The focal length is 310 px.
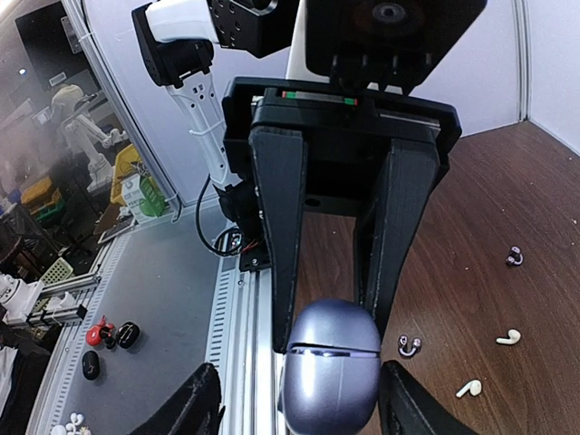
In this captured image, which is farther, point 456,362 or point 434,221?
point 434,221

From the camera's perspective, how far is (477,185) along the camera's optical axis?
527mm

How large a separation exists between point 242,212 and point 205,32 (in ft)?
1.146

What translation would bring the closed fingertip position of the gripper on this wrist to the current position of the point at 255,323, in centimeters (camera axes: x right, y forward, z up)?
(-6.2, 36.4, -11.4)

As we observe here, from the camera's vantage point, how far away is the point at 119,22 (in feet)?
1.695

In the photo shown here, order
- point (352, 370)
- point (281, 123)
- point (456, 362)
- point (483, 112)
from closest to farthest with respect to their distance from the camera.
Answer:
point (352, 370) < point (281, 123) < point (456, 362) < point (483, 112)

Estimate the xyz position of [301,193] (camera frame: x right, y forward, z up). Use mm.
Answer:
(2, 102, 7)

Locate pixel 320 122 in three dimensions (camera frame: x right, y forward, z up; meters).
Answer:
(0.009, 0.106, 0.033)

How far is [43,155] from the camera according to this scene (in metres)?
2.258

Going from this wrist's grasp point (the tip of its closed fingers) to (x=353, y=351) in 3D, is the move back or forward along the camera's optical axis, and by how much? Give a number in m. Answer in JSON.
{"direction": "back", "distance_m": 0.019}

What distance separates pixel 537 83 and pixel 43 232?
12.434 ft

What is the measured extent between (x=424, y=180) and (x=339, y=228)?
46.3 cm

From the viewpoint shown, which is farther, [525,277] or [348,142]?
[525,277]

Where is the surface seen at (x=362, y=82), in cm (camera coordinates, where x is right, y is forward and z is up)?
(2.1, 8.5, 4.0)

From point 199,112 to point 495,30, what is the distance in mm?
719

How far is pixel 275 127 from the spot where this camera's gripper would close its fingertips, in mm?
87

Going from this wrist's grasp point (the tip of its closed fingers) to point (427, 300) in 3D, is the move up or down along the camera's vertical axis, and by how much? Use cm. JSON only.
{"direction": "down", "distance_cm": 6.4}

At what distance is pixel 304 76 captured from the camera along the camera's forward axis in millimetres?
117

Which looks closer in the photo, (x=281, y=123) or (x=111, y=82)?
(x=281, y=123)

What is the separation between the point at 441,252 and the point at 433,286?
6.8cm

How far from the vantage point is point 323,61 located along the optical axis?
0.073 metres

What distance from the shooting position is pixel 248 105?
12.1 centimetres

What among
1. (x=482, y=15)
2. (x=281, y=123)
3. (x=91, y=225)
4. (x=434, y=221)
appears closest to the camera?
(x=281, y=123)

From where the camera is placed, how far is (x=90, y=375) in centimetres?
43.0

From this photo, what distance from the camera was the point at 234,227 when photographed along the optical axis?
0.672 m

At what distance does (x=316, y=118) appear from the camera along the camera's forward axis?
0.349 ft

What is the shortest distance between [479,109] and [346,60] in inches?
31.84
